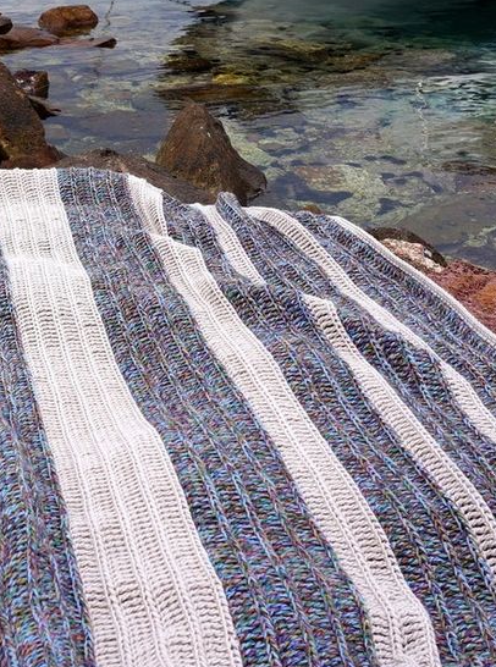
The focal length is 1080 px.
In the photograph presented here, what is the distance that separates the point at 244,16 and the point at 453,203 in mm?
4999

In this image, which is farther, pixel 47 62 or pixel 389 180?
pixel 47 62

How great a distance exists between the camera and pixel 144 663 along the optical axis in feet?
4.99

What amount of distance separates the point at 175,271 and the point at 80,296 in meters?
0.25

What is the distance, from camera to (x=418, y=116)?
6.19m

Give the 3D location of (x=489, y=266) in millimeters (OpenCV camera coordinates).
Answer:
(974, -268, 4301)

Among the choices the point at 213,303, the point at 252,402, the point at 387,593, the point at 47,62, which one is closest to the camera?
the point at 387,593

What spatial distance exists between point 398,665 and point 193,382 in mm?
797

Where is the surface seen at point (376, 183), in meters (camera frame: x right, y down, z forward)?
(0.62, -0.72, 5.17)

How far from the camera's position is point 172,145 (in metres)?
4.94

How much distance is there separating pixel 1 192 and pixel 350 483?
5.10 ft

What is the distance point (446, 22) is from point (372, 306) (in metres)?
6.96

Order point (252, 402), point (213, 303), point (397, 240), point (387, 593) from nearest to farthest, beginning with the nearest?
point (387, 593) < point (252, 402) < point (213, 303) < point (397, 240)

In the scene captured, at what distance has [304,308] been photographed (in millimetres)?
2350

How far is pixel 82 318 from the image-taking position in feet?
7.84

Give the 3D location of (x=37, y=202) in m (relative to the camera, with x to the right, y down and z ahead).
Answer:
(-0.57, -0.35, 2.93)

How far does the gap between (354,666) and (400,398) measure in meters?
0.66

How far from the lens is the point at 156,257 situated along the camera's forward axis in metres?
2.63

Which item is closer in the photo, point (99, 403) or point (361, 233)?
point (99, 403)

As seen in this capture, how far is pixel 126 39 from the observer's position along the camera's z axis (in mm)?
8566

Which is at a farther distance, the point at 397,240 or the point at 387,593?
the point at 397,240

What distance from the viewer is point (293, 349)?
2.21 meters

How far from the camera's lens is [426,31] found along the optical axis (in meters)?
8.47
